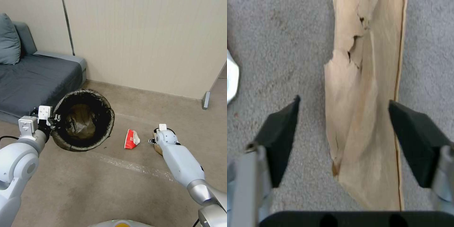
Q1. If I drew a straight line from pixel (299, 79) to the brown paper bag located at (366, 119), how long would it be? No need to be exact. Say it as you would aloud.
A1. Eight centimetres.

Q2. Tell me the depth offset from the brown paper bag located at (366, 119) to pixel (244, 54). No need to be exact. Say it as you would aloud.
A2. Four centimetres.

Q3. Which is farther from the spot the photo was taken from, pixel (374, 160) or pixel (297, 36)?
A3. Pixel (297, 36).

Q4. Next, the distance between pixel (374, 130) and pixel (244, 54). No need to be exact. Say it as you would aloud.
A4. Fourteen centimetres.

Q5. how far is pixel (374, 160) from pixel (407, 179) in real life
No need to be exact. Say it as you would aloud.
A5. Eight centimetres.

